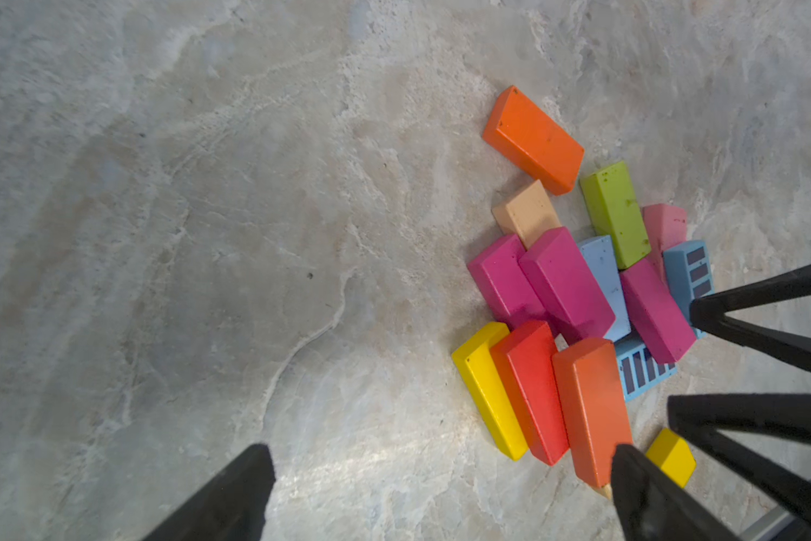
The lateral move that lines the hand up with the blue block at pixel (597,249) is 4 in right.
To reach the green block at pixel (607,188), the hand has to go right.
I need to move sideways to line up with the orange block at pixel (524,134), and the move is 2 in right.
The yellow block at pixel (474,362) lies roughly 3 in from the fingertips.
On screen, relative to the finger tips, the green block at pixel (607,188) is higher.
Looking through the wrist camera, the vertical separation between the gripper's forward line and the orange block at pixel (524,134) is 2 in up.
